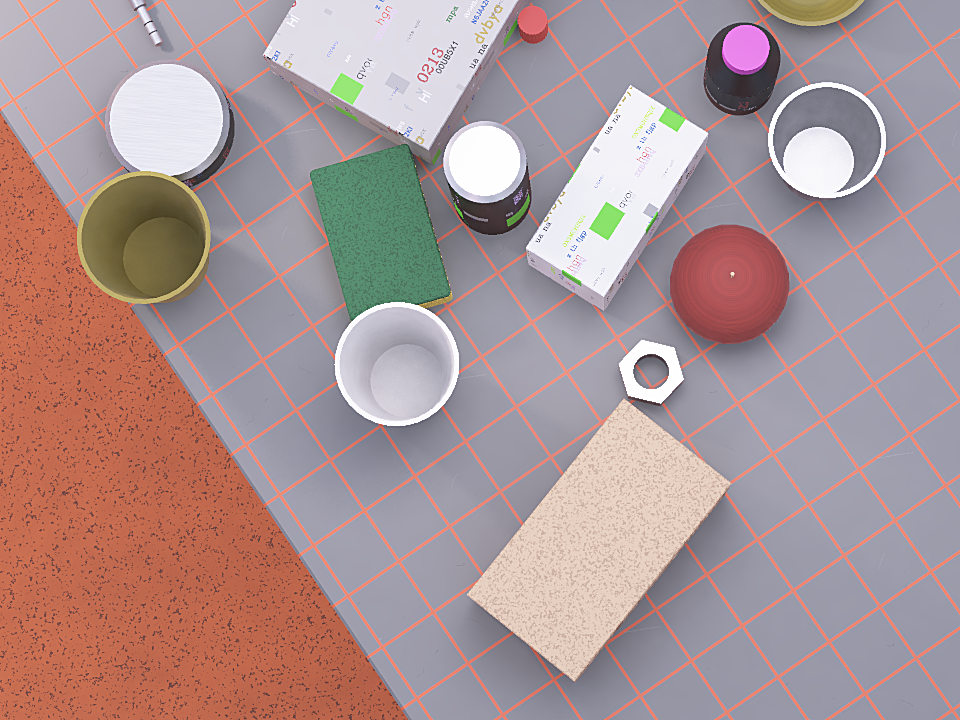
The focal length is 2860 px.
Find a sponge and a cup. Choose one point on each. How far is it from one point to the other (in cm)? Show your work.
Sponge: pixel (380, 231), depth ≈ 191.6 cm
Cup: pixel (145, 238), depth ≈ 194.9 cm
Offset across the image ≈ 16.2 cm
Depth offset = 194.9 - 191.6 = 3.3 cm
Distance = √(offset across the image² + depth offset²) = √(16.2² + 3.3²) = 16.5 cm
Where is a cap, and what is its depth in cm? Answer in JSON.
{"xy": [533, 24], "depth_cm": 193.1}
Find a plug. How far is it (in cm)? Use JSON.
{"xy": [146, 20], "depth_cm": 196.3}
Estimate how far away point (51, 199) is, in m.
2.588
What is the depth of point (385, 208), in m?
1.917
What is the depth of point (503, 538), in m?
1.918
